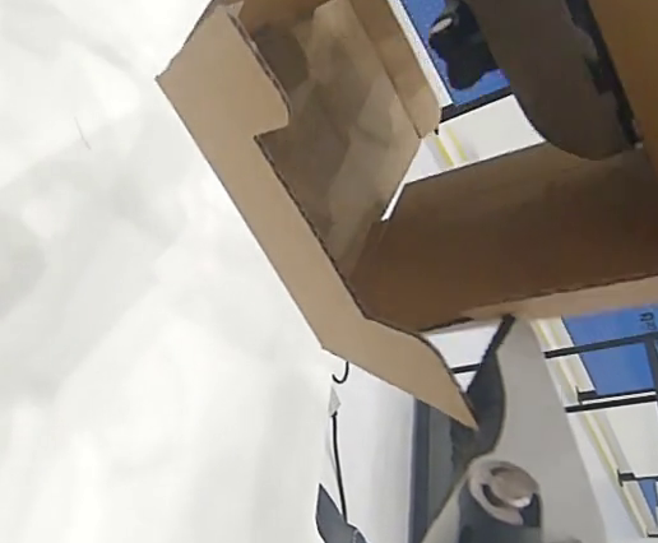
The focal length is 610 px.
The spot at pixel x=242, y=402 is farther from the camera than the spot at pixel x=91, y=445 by 128 mm.
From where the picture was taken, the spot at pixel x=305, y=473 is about 449 mm away.
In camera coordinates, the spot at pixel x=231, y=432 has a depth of 373 mm.
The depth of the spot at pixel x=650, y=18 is 98 mm.
